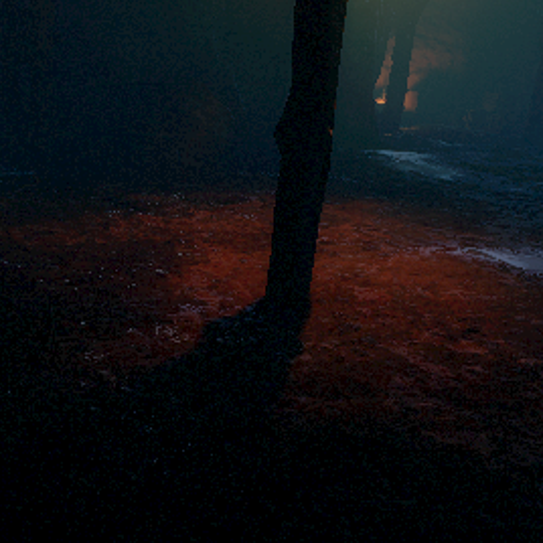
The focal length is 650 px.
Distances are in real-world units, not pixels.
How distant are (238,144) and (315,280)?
6169 millimetres

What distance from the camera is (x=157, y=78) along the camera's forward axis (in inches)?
450

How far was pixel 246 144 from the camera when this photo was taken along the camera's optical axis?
38.6ft

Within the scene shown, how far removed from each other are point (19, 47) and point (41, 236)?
13.7ft

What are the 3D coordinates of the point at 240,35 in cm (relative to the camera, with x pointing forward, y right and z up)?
(1281, -67, 467)

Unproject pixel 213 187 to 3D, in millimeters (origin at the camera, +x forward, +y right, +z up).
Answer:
(9462, -879, 1244)

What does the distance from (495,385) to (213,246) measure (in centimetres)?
325

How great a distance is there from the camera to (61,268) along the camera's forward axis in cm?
559

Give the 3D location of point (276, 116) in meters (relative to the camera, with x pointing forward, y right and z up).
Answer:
(12.89, 0.05, 3.08)

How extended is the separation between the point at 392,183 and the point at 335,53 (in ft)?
21.7

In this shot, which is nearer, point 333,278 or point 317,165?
point 317,165

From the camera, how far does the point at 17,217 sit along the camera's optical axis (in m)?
6.96

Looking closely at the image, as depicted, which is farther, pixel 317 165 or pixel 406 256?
pixel 406 256

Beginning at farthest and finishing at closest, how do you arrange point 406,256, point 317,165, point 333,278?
point 406,256, point 333,278, point 317,165

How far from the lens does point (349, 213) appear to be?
864cm

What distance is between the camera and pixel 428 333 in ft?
17.0

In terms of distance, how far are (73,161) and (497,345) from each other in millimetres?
7108

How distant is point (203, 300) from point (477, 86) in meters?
20.6

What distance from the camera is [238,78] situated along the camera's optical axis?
12.5 meters

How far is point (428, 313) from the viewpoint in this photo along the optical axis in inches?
220

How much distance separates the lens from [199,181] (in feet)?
32.1

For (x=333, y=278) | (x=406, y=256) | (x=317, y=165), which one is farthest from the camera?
(x=406, y=256)
